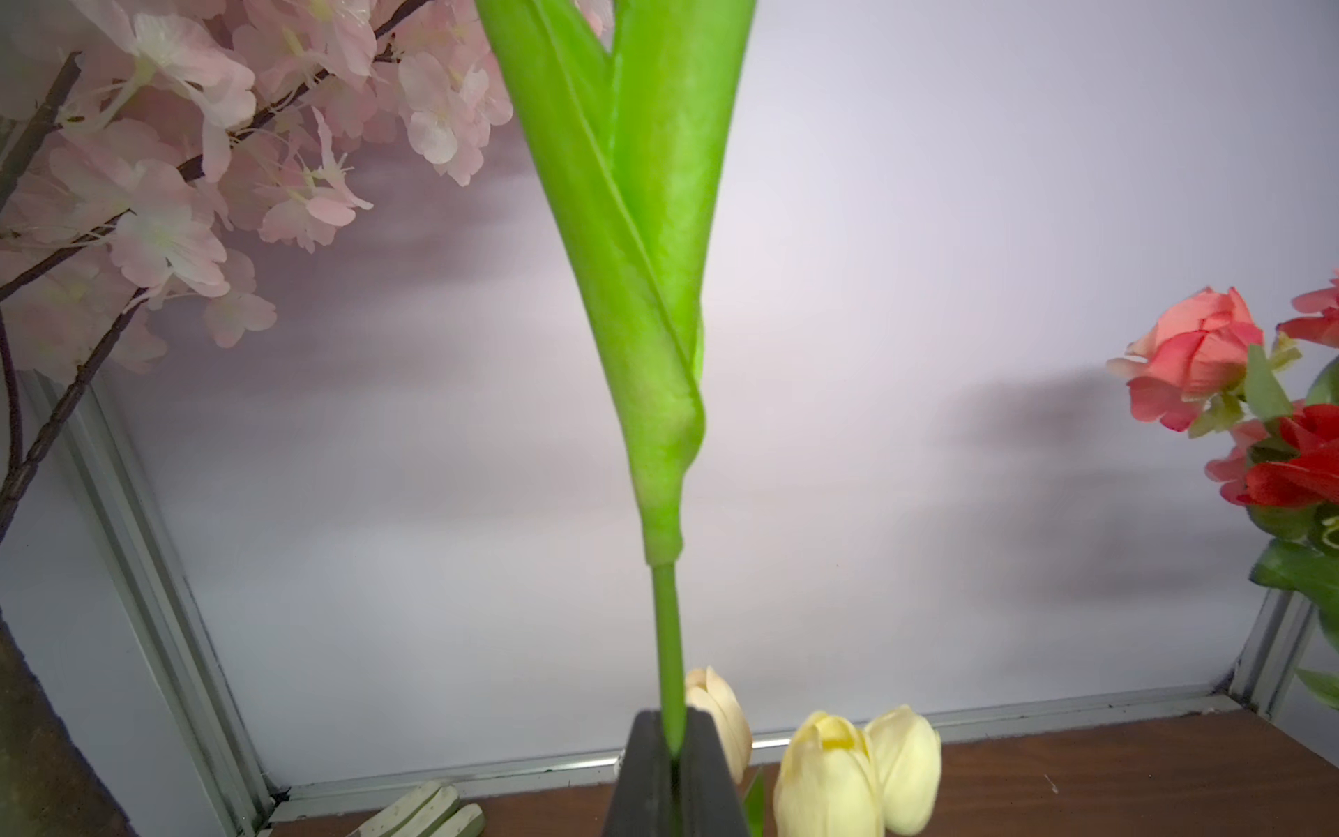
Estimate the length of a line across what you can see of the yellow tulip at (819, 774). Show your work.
Actual span ≈ 3.1 cm
Edges: (778, 774), (876, 774)
Apparent span = 876 - 778 = 98 px
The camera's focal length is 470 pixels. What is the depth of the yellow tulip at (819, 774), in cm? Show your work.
Depth = focal length × actual span / apparent span = 470 × 3.1 / 98 = 14.9 cm
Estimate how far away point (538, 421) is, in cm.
42.2
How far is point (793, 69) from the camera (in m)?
0.355
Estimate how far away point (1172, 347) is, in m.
0.287
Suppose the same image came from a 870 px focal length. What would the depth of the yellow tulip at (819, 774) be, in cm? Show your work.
Depth = focal length × actual span / apparent span = 870 × 3.1 / 98 = 27.5 cm
